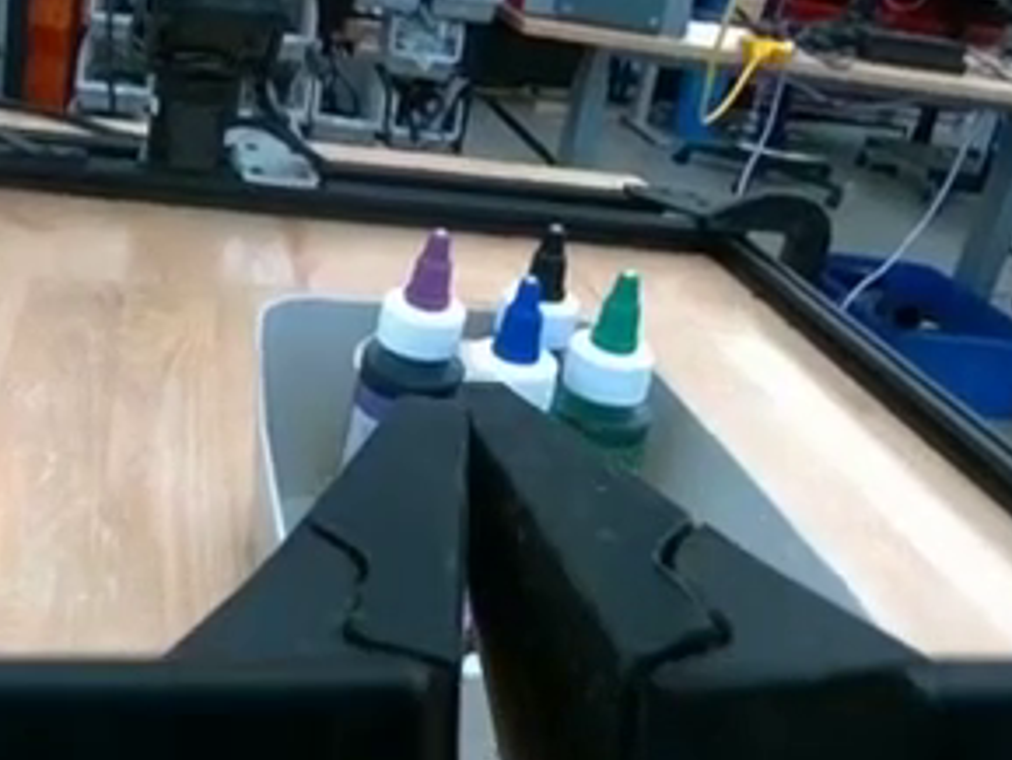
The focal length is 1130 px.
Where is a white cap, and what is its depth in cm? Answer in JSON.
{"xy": [611, 380], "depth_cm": 35.1}
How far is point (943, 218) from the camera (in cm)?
371.5
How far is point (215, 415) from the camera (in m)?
0.48
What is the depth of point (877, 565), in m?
0.45
